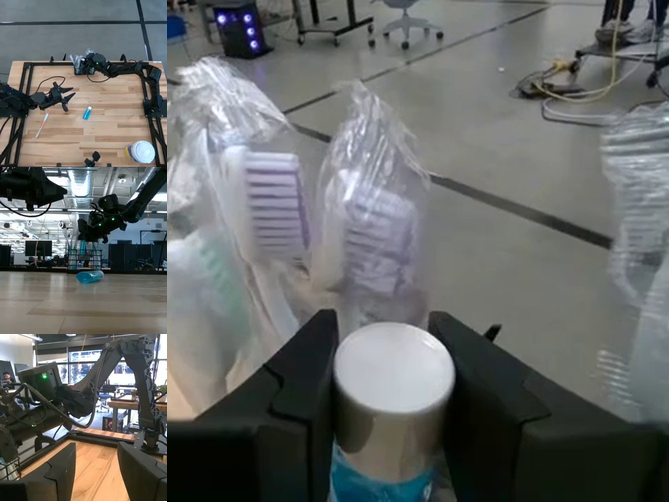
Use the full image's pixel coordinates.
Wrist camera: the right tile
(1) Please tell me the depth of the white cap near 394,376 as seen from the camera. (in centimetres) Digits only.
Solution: 8
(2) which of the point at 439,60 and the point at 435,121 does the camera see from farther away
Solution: point at 439,60
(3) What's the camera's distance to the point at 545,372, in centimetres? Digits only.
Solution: 134
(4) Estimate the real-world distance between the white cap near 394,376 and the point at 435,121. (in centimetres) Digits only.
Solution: 281
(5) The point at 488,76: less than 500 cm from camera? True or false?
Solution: True.
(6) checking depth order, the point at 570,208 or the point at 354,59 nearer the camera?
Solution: point at 570,208
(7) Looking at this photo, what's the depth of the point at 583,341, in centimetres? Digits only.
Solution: 144
